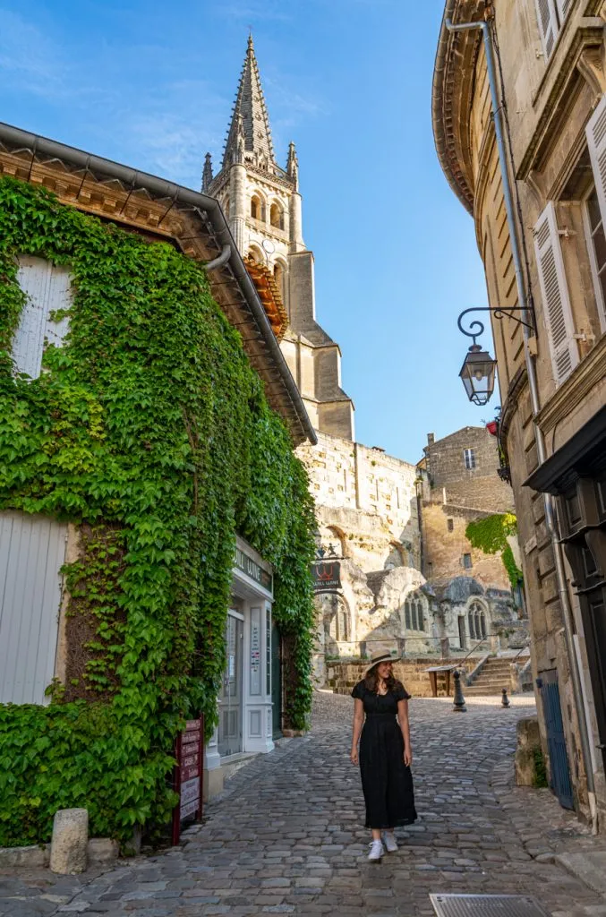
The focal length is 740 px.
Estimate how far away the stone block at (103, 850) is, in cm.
593.0
